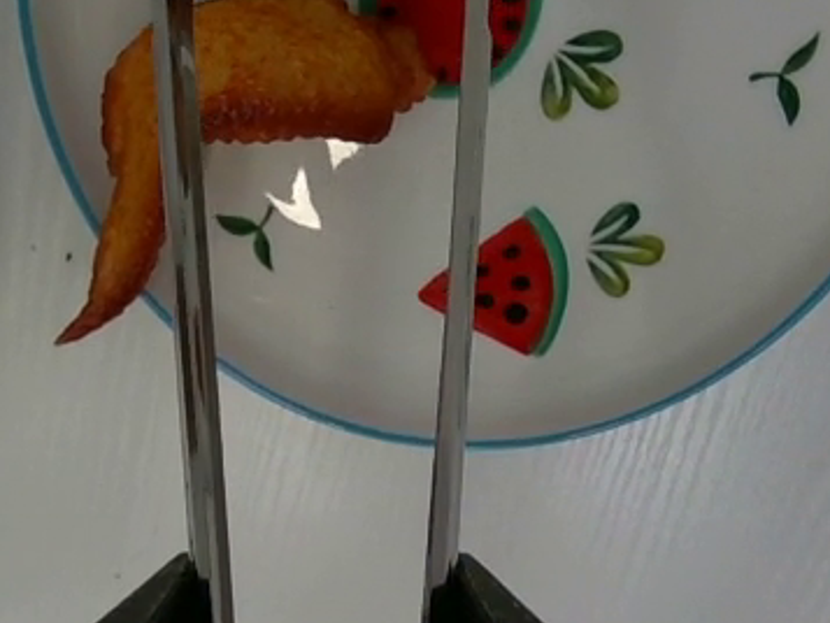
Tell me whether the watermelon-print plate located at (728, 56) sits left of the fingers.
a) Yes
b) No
b
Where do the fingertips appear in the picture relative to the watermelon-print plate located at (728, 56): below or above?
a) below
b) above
a
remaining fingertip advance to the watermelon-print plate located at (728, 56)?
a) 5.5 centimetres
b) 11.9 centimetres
b
